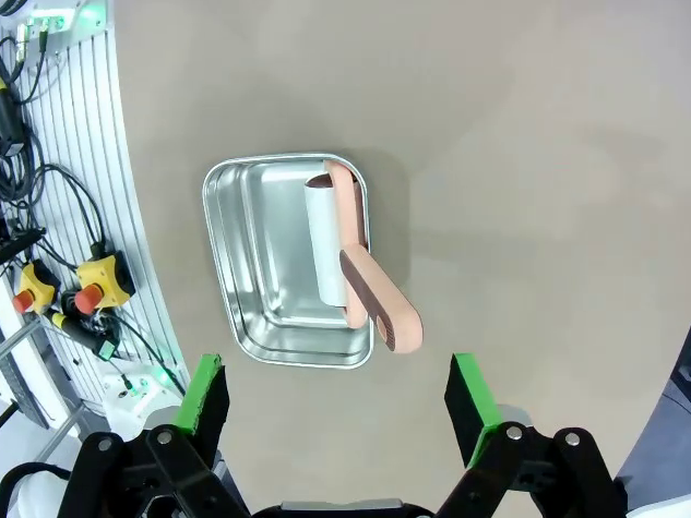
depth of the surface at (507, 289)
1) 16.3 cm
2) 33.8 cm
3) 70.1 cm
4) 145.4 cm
2
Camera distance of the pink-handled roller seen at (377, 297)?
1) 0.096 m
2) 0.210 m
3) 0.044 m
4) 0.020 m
2
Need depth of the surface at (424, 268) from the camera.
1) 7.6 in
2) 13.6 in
2
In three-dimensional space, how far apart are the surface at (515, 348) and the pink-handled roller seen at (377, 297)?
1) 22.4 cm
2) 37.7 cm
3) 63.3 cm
1
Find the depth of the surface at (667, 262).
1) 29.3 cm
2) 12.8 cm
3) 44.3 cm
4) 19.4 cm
1
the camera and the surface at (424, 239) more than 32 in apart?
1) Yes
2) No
2
